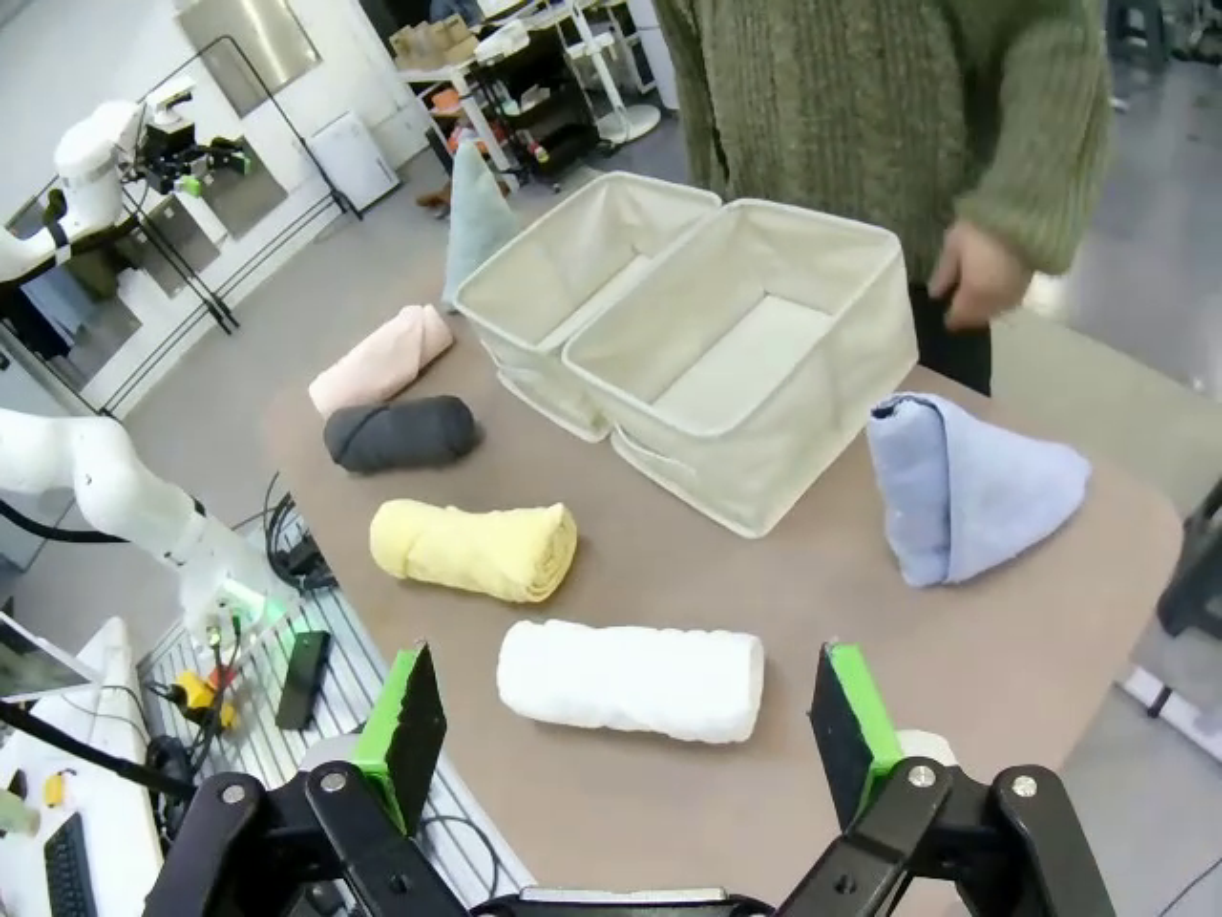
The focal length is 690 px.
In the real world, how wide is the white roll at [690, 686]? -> About 8.1 cm.
